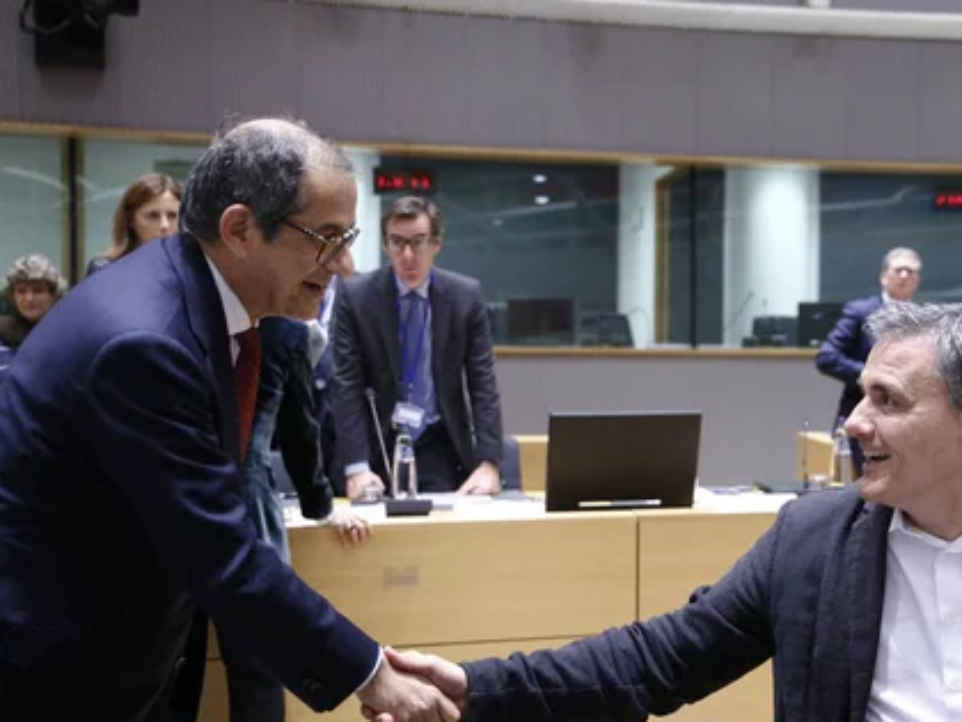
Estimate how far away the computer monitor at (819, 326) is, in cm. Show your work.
Edge pixels: (796, 316), (840, 316)
Actual span across the line of sight ≈ 27.8 cm
Apparent span = 840 - 796 = 44 px
Focal length ≈ 1290 px
Depth = focal length * actual span / apparent span = 1290 * 27.8 / 44 = 815.0 cm
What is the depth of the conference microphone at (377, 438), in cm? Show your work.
Edge pixels: (366, 387), (389, 486)
Actual span across the line of sight ≈ 31.2 cm
Apparent span = sqrt((389 - 366)^2 + (486 - 387)^2) = 102 px
Depth = focal length * actual span / apparent span = 1290 * 31.2 / 102 = 394.6 cm
